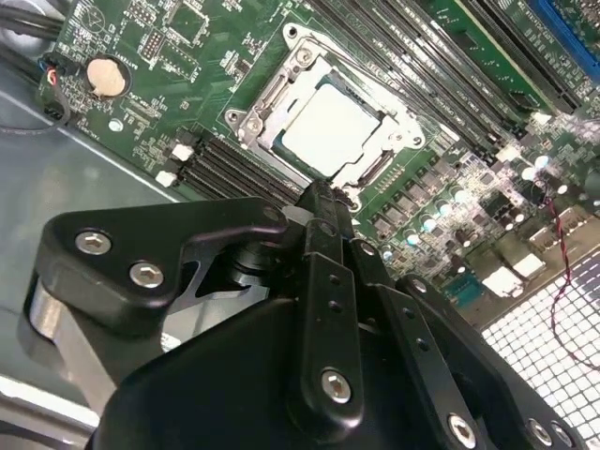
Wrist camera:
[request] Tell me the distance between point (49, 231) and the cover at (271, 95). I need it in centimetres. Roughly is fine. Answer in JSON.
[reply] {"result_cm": 15}
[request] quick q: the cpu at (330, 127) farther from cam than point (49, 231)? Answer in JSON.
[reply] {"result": true}
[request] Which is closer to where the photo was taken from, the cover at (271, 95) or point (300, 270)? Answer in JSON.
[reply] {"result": "point (300, 270)"}
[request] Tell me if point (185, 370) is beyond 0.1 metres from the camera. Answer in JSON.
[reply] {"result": false}
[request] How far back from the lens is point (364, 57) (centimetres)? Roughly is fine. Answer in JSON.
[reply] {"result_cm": 20}
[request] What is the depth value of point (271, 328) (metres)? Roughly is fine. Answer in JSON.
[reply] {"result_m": 0.08}
